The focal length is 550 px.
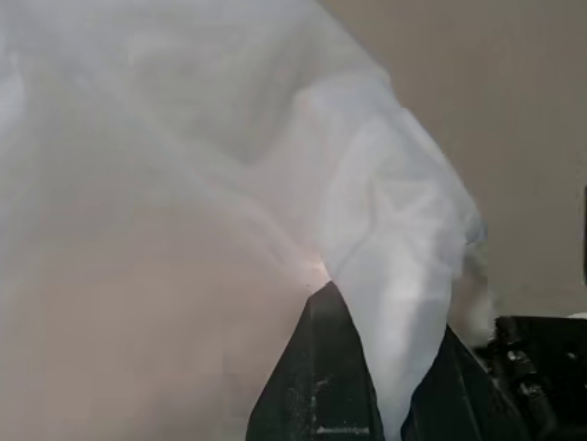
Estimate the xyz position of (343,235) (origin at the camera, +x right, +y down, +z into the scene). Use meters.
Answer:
(0.008, 0.002, 0.085)

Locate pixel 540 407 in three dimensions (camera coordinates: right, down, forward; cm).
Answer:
(5.1, 3.8, 10.7)

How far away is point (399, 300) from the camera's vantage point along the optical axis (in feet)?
0.23

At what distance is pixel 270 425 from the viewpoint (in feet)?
0.21

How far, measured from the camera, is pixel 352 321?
75 mm

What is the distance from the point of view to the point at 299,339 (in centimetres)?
7.4

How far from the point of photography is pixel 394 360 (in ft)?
0.22

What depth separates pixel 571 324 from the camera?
115 mm

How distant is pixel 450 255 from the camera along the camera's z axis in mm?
75

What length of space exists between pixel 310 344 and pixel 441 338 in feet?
0.06

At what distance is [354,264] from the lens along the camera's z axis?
79mm

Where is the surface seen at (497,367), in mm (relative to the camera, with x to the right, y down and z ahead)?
(46, 33, 118)

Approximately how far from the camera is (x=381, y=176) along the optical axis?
89 millimetres
